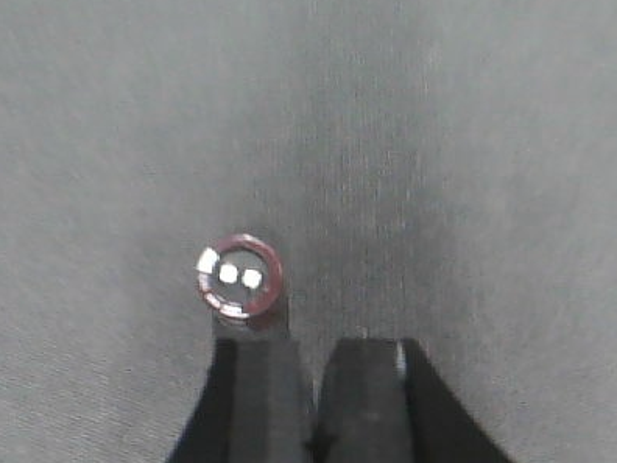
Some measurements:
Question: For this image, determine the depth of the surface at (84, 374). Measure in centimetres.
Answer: 30.2 centimetres

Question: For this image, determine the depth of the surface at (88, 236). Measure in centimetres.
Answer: 31.6 centimetres

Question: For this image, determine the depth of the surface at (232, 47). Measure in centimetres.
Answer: 34.0 centimetres

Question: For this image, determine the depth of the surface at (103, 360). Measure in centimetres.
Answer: 30.4 centimetres

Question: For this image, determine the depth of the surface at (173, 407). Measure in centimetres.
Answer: 29.9 centimetres

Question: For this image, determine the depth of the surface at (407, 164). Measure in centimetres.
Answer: 32.7 centimetres

